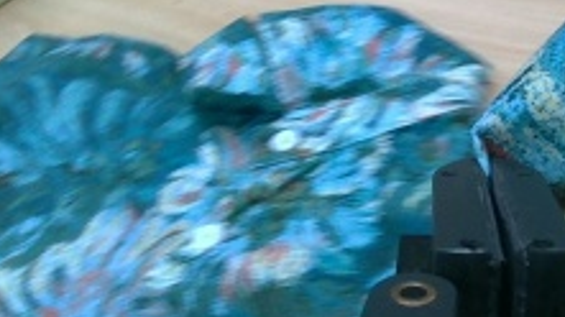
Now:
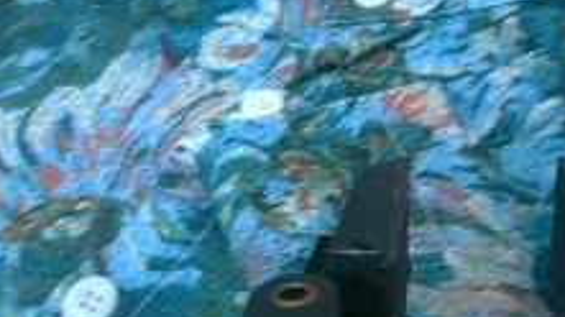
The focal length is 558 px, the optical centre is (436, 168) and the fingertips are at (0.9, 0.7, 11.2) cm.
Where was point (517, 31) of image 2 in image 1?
[392, 154]
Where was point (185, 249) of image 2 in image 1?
out of view
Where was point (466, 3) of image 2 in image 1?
[354, 137]
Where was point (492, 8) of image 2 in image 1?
[373, 138]
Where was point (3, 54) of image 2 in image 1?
[6, 226]
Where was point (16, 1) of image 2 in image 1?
[15, 183]
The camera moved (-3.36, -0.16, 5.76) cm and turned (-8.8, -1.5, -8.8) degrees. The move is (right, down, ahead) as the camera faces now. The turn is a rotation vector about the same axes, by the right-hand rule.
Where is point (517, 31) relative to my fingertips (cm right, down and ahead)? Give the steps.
In image 1: (392, 154)
Lens distortion: small
Without the rotation = (392, 154) rotated by (8.8, 1.5, 8.8) degrees = (415, 62)
Disparity in x = 415 − 517 = -102 px
Pixels from centre = 415 − 436 = -21 px
Depth = (focal length × move right − pixels from centre × move ahead) ÷ disparity = (558 × (-3.36) − (-21) × 5.76) ÷ (-102) = (-1874.88 − (-120.96)) ÷ (-102) = -1753.92 ÷ (-102) = 17.2 cm
Right of the camera = (x − centre x) × depth ÷ focal length = (517 − 436) × 17.2 ÷ 558 = 2.5 cm
Down from the camera = (y − centre y) × depth ÷ focal length = (31 − 168) × 17.2 ÷ 558 = -4.2 cm
Offset = (right, down, depth) − fingertips = (2.5, -4.2, 17.2) − (0.9, 0.7, 11.2) = (1.6, -4.9, 6.0) cm
Is that point where the fingertips would close? no
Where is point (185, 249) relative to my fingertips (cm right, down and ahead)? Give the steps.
In image 1: out of view, so can't triangulate
Estimated depth ≈ 14.5 cm
Right of the camera = (x − centre x) × depth ÷ focal length = (185 − 436) × 14.5 ÷ 558 = -6.5 cm
Down from the camera = (y − centre y) × depth ÷ focal length = (249 − 168) × 14.5 ÷ 558 = 2.1 cm
Offset = (right, down, depth) − fingertips = (-6.5, 2.1, 14.5) − (0.9, 0.7, 11.2) = (-7.4, 1.4, 3.3) cm
Is that point where the fingertips would close? no
